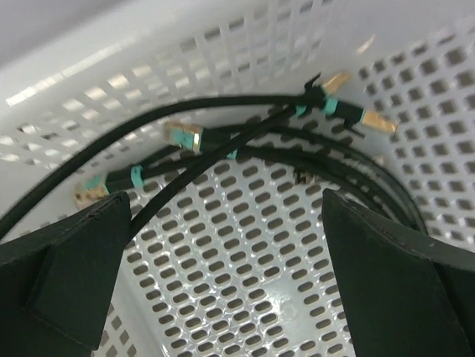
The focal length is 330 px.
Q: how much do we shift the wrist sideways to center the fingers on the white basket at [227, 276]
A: 0.002 m right
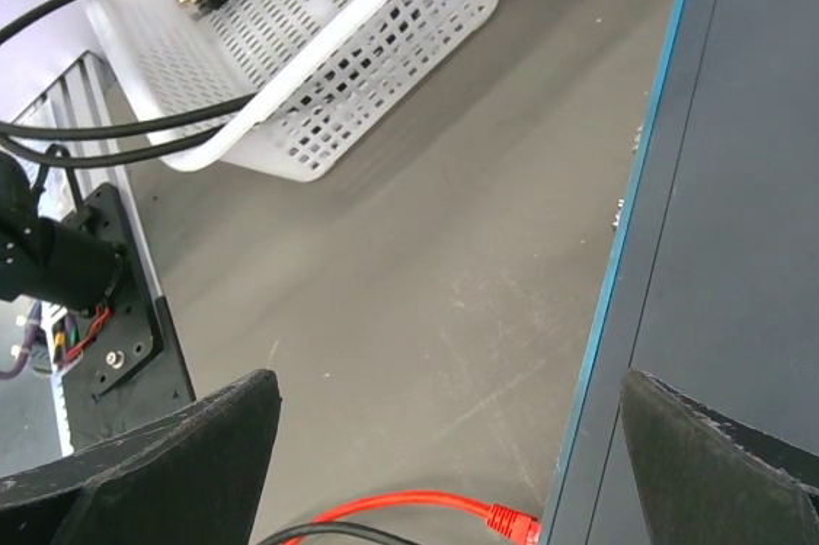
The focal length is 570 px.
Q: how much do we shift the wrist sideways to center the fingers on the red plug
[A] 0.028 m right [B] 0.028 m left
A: A
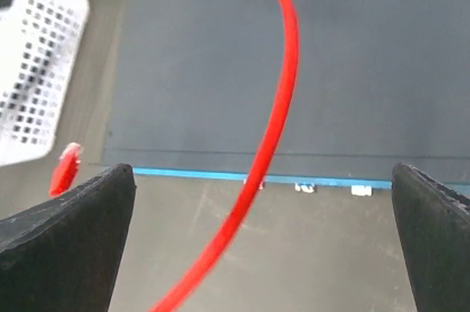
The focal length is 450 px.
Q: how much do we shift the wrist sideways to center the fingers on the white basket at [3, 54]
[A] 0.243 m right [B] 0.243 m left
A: B
